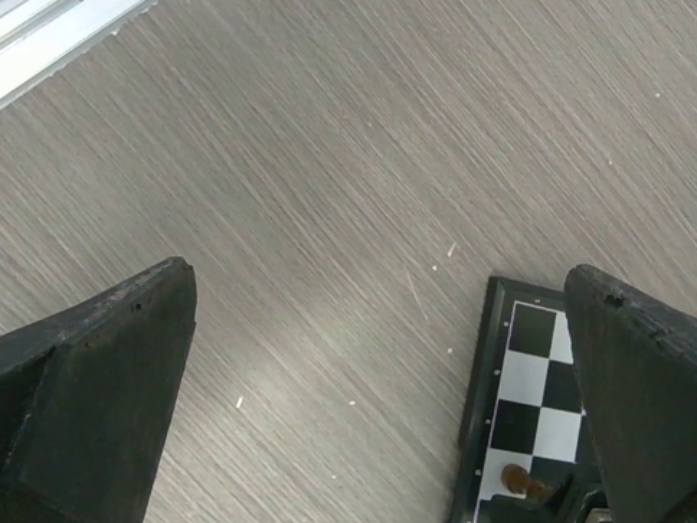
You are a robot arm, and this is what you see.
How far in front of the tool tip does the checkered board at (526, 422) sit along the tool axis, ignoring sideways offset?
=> 6.9 cm
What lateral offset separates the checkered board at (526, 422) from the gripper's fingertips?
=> 9.3 cm to the right
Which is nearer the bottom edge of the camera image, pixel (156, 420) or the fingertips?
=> pixel (156, 420)
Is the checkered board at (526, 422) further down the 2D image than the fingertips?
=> yes
